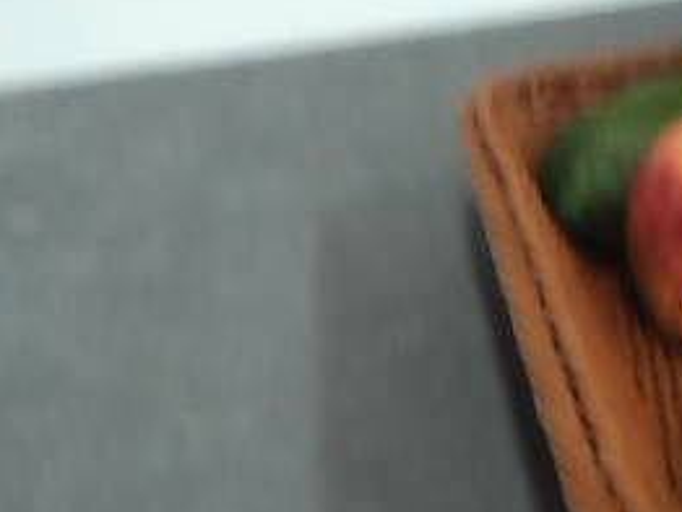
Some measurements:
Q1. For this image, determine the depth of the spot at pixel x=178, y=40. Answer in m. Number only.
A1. 0.716

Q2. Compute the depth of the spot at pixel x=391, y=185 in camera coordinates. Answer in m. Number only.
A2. 0.523

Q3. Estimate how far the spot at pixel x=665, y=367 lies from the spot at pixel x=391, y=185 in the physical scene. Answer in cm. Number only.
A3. 19.7

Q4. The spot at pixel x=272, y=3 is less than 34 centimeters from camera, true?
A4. no

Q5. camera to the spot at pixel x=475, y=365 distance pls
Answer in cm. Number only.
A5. 38.5

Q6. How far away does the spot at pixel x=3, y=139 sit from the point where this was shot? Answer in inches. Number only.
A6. 25.7

